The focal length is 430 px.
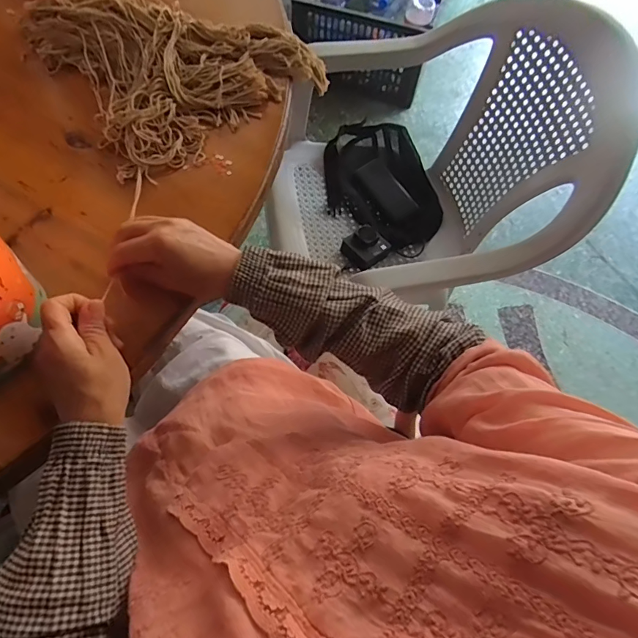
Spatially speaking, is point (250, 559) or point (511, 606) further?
point (250, 559)

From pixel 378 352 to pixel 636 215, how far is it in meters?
1.517

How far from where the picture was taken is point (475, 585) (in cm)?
20.6

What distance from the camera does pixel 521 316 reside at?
1297mm

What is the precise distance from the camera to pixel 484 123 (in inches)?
31.73

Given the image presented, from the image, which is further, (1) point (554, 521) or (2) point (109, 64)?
(2) point (109, 64)

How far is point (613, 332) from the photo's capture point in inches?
50.95

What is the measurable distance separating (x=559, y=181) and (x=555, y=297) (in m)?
0.776

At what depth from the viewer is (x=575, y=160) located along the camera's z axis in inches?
24.92

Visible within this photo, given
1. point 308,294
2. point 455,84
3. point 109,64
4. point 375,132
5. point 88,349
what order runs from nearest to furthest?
point 88,349
point 308,294
point 109,64
point 375,132
point 455,84

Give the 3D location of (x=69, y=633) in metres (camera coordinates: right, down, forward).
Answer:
(-0.158, 0.198, 0.265)

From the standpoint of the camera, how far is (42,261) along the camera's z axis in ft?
1.377

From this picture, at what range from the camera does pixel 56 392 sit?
1.061 ft

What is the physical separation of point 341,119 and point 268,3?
1027 mm

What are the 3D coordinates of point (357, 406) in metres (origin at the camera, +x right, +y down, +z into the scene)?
(0.051, 0.117, 0.577)

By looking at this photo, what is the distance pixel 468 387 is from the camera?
332 millimetres

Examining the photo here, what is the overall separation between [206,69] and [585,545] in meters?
0.575

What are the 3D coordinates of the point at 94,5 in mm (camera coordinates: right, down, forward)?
(-283, -394, 524)

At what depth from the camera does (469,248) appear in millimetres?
867

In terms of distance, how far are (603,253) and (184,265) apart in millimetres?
1471

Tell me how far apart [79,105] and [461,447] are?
560mm

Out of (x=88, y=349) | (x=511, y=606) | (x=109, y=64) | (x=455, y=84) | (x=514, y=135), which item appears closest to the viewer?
(x=511, y=606)

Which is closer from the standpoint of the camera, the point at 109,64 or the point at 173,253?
the point at 173,253
